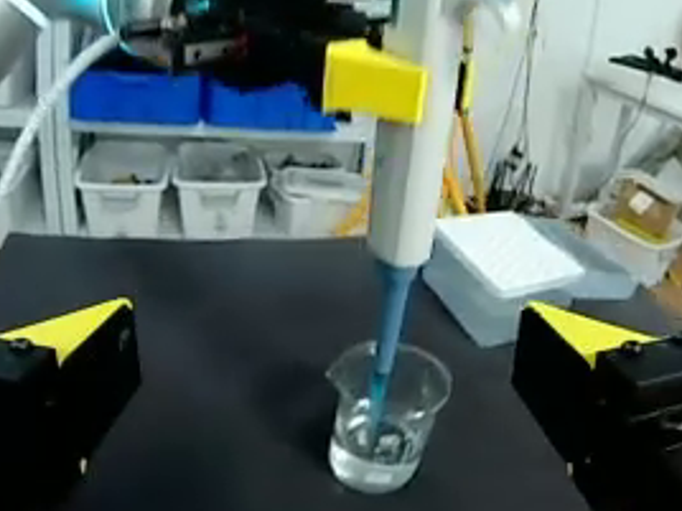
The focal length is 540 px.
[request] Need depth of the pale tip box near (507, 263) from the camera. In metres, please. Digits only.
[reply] 0.47
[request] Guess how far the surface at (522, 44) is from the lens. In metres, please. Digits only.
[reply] 2.32
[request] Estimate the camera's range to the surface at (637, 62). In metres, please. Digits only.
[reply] 2.00
